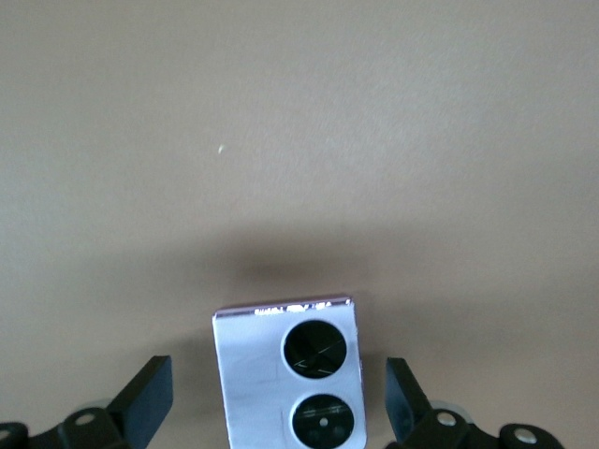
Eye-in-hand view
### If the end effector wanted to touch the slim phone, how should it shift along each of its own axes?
Right 0.004 m; down 0.012 m; forward 0.021 m.

